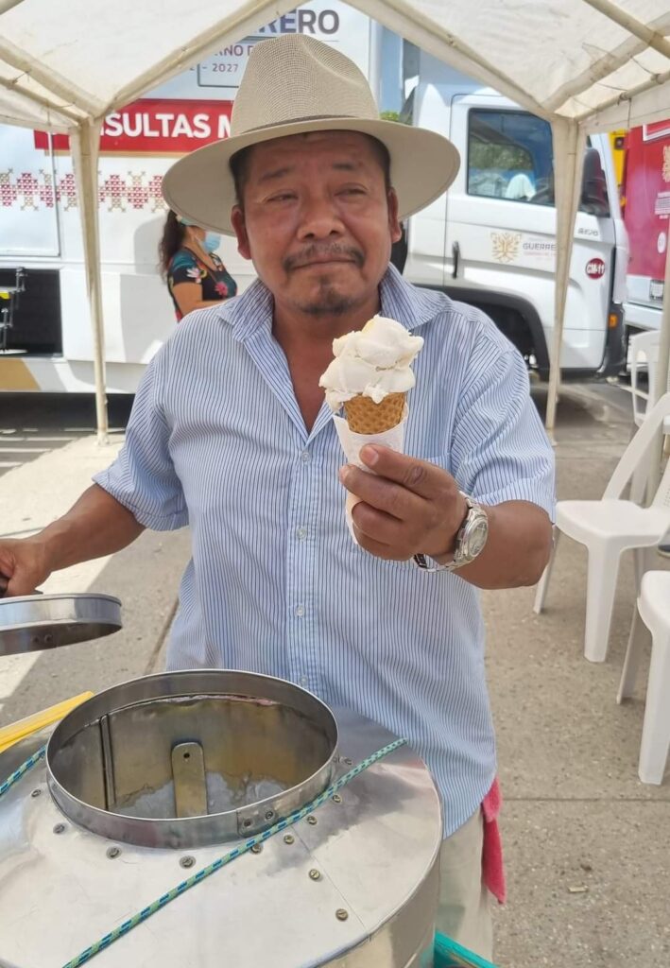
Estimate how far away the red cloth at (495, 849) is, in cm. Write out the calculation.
Opposite edges: (493, 782), (499, 904)
Actual span ≈ 22.3 cm
Apparent span = √((499 − 493)² + (904 − 782)²) = 122 px
Focal length ≈ 810 px
Depth = focal length × actual span / apparent span = 810 × 22.3 / 122 = 148.1 cm
